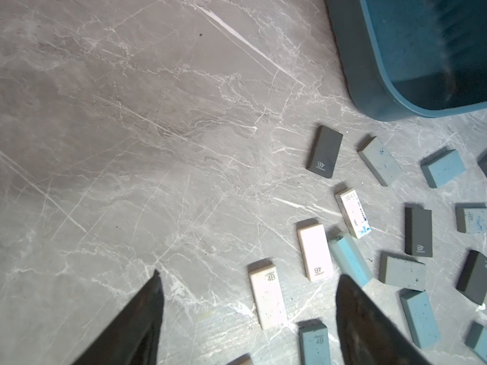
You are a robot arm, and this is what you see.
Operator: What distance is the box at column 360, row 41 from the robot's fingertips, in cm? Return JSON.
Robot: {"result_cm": 21.0}
